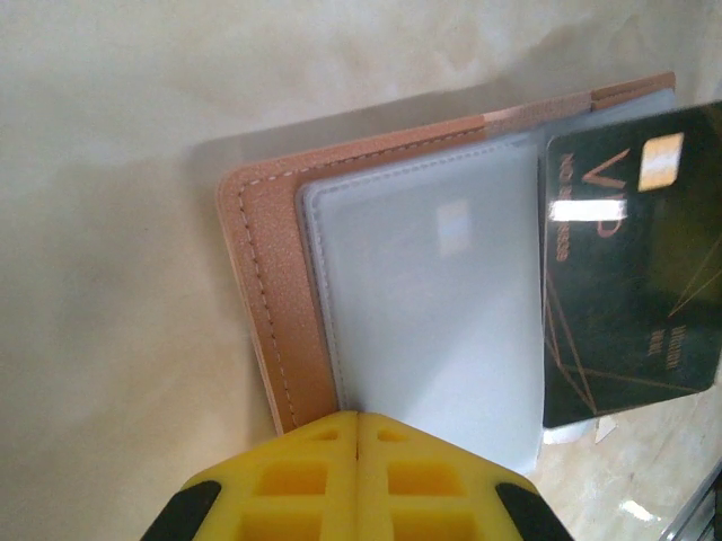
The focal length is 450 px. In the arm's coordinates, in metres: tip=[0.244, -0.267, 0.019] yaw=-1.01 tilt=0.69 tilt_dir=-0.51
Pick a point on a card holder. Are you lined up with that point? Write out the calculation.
Card holder: at (262, 283)
Going straight down, the gripper lands at: (340, 424)
Offset right in the picture ≈ -0.021 m
Offset up in the picture ≈ 0.034 m
Picture right, in the arm's axes = (cos(yaw), sin(yaw)) = (cos(-1.01), sin(-1.01)) = (0.532, -0.847)
Picture up, in the arm's axes = (-sin(yaw), cos(yaw)) = (0.847, 0.532)
Move = offset right * picture right + offset up * picture up = -0.021 * (0.532, -0.847) + 0.034 * (0.847, 0.532) = (0.018, 0.036) m
Target = tip + move = (0.244, -0.267) + (0.018, 0.036) = (0.262, -0.231) m
Distance to move = sqrt(0.018^2 + 0.036^2) = 0.040 m
Lined up (within 0.02 m)? 0.040 >= 0.02, so no
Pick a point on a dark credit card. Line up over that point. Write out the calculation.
Dark credit card: at (632, 272)
Going straight down, the gripper lands at: (340, 424)
Offset right in the picture ≈ 0.062 m
Offset up in the picture ≈ 0.033 m
Picture right, in the arm's axes = (cos(yaw), sin(yaw)) = (cos(-1.01), sin(-1.01)) = (0.532, -0.847)
Picture up, in the arm's axes = (-sin(yaw), cos(yaw)) = (0.847, 0.532)
Move = offset right * picture right + offset up * picture up = 0.062 * (0.532, -0.847) + 0.033 * (0.847, 0.532) = (0.061, -0.035) m
Target = tip + move = (0.244, -0.267) + (0.061, -0.035) = (0.305, -0.302) m
Distance to move = sqrt(0.061^2 + (-0.035)^2) = 0.070 m
Lined up before the move (within 0.02 m)? 0.070 >= 0.02, so no
